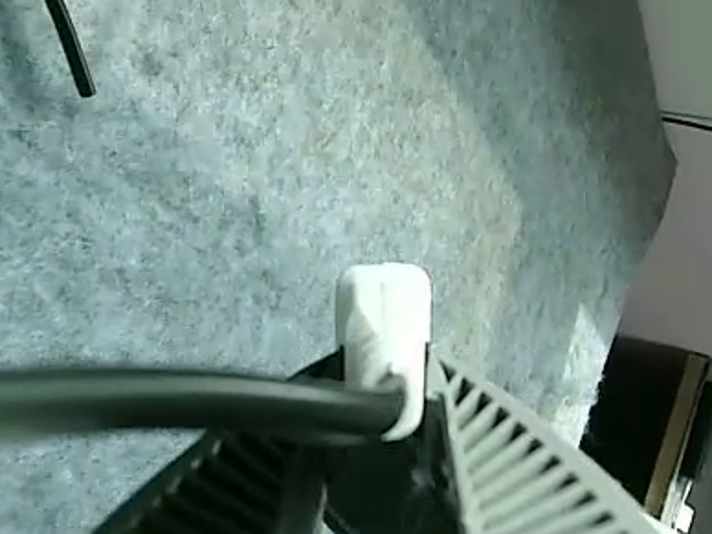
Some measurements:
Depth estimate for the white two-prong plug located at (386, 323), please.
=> 12 cm
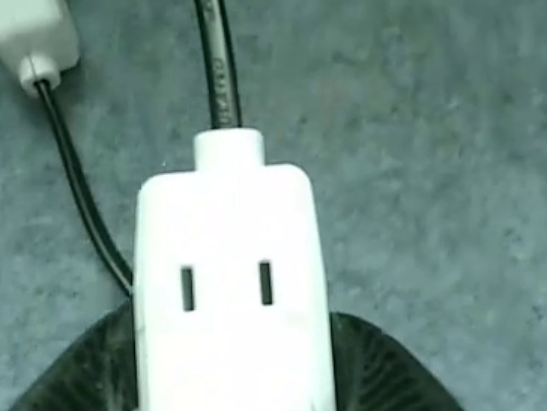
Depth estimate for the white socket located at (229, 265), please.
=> 11 cm
